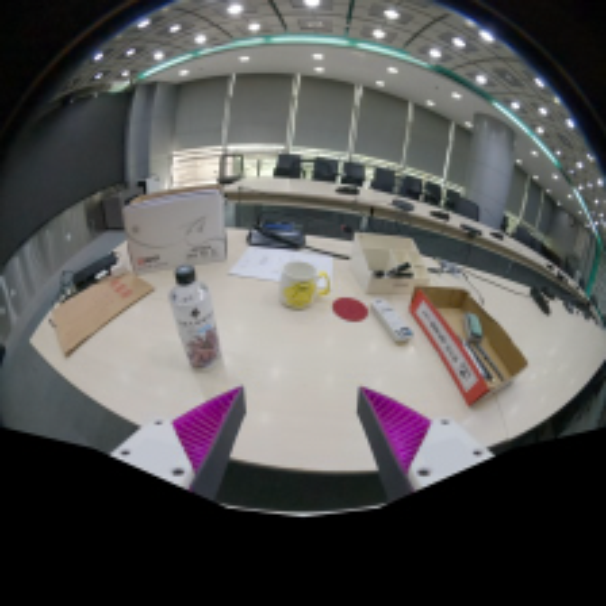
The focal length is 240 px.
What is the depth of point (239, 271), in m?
0.698
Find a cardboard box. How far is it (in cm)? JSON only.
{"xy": [166, 231], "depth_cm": 60.2}
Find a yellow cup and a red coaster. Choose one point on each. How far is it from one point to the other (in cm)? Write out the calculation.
Yellow cup: pixel (298, 280), depth ≈ 53.9 cm
Red coaster: pixel (353, 309), depth ≈ 60.4 cm
Offset in the image plane ≈ 15.5 cm
Depth offset = 60.4 - 53.9 = 6.5 cm
Straight-line distance = sqrt(offset in the image plane^2 + depth offset^2) = sqrt(15.5^2 + 6.5^2) = 16.8 cm
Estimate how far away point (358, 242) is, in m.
0.725
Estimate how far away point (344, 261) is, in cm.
83.6
